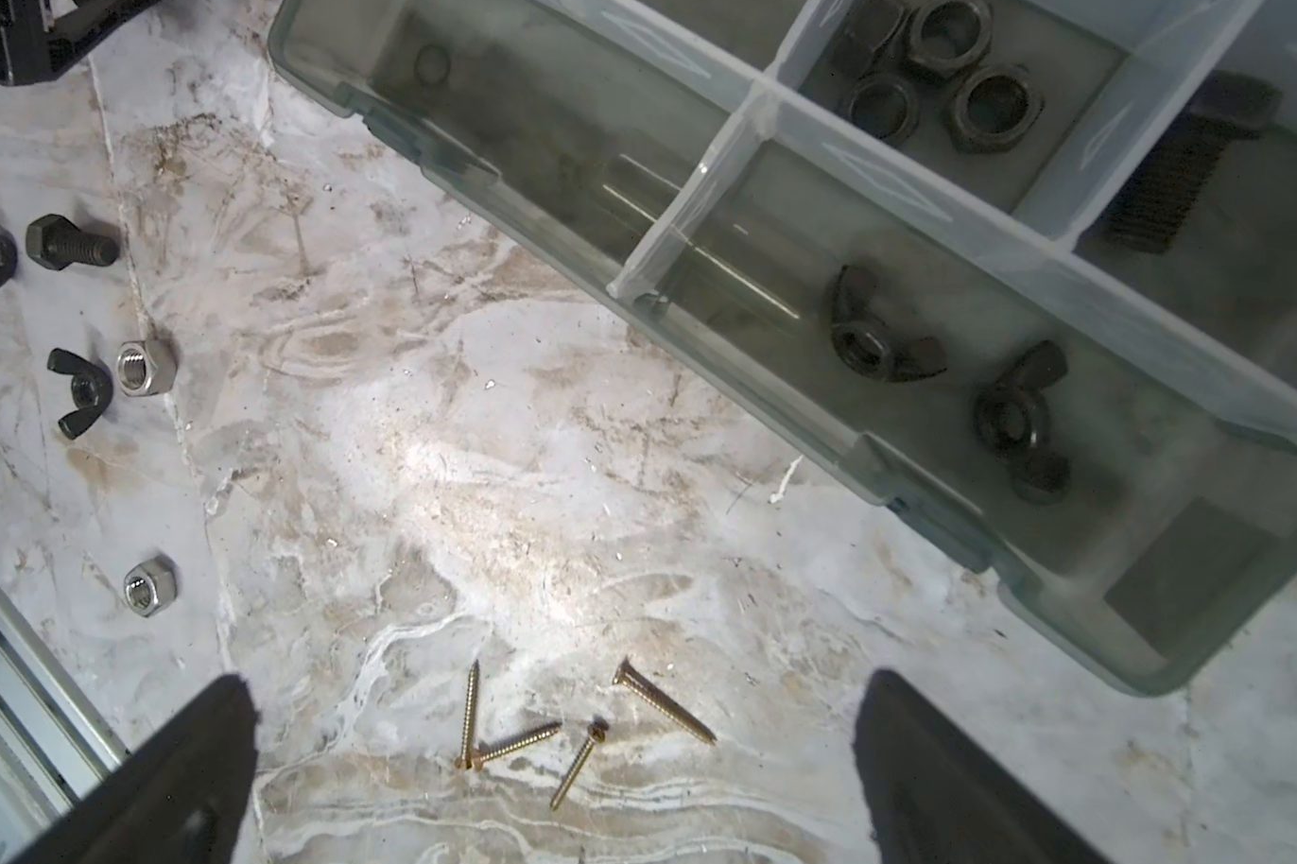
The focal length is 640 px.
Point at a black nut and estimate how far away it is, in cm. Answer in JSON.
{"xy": [996, 102], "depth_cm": 18.0}
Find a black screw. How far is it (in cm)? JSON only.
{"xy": [57, 244], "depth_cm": 29.4}
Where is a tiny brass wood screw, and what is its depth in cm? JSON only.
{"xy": [631, 677], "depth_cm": 23.2}
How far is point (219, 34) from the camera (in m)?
0.276
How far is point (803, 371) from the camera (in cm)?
20.9
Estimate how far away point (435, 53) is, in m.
0.243
